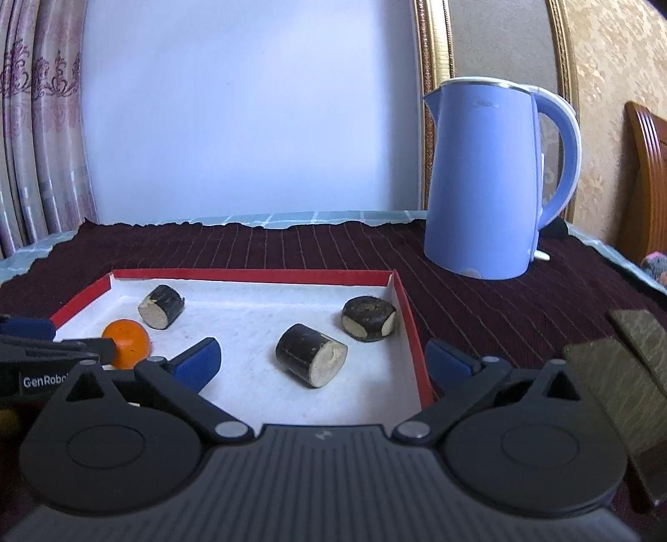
[request] Please tell me the depth of the spot at pixel (227, 10) as seen from the camera. No need to be exact.
[reply] Its depth is about 656 millimeters.
[request] I need the actual distance from the spot at pixel (255, 131) to the spot at pixel (330, 34), not the on-screen one. No need to be exact.
[reply] roughly 344 millimeters
[request] Say how far the spot at pixel (341, 188) is from the spot at pixel (227, 10). No need to be exact.
[reply] The distance is about 659 millimeters.
[request] Does the gap between the lens and the spot at pixel (341, 188) exceed 2000 millimeters? (yes/no)
[reply] No.
[request] Which is the more distant of the spot at pixel (206, 297) and the spot at pixel (535, 48)?
[reply] That's the spot at pixel (535, 48).
[request] what's the real distance the spot at pixel (535, 48) to the spot at pixel (206, 297)
No need to be exact.
[reply] Around 852 millimeters.
[request] I need to know which is nearer the camera, the spot at pixel (463, 372) or the spot at pixel (255, 131).
[reply] The spot at pixel (463, 372) sits closer.
